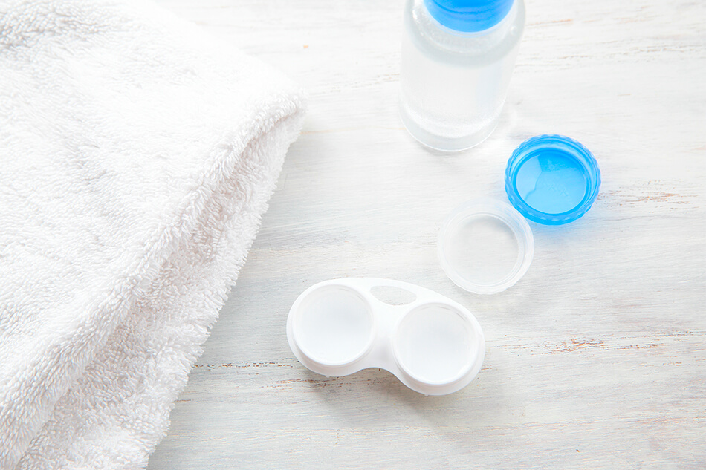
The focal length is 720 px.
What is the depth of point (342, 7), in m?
0.24
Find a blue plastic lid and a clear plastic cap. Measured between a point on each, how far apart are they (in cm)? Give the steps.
Blue plastic lid: pixel (552, 180), depth ≈ 23.1 cm
Clear plastic cap: pixel (485, 246), depth ≈ 23.0 cm
Offset in the image plane ≈ 3.0 cm
Depth offset = 23.1 − 23.0 = 0.1 cm
Distance = √(offset in the image plane² + depth offset²) = √(3.0² + 0.1²) = 3.0 cm
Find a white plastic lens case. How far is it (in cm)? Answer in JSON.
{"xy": [386, 334], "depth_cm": 21.3}
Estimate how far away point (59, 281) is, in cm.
20.2
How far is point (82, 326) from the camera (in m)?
0.20
